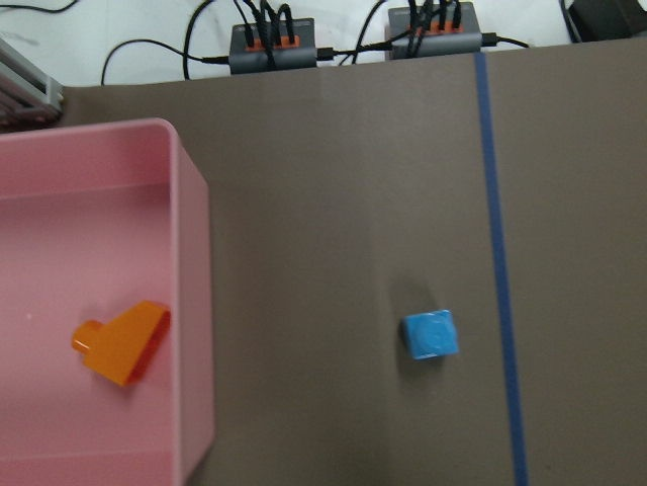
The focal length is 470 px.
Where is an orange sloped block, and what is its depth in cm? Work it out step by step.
Pixel: (122, 342)
Opposite edges: (97, 373), (138, 303)
Size in the image = √((138 − 97)² + (373 − 303)²) = 81 px
True size ≈ 5.9 cm
Distance = focal length × true size / size in the image = 470 × 5.9 / 81 = 34.2 cm
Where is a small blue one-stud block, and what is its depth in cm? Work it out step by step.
Pixel: (433, 336)
Opposite edges: (426, 313), (434, 357)
Size in the image = √((434 − 426)² + (357 − 313)²) = 45 px
True size ≈ 3.0 cm
Distance = focal length × true size / size in the image = 470 × 3.0 / 45 = 31.3 cm
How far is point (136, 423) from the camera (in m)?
0.372
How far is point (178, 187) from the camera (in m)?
0.302
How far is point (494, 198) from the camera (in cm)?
38.7
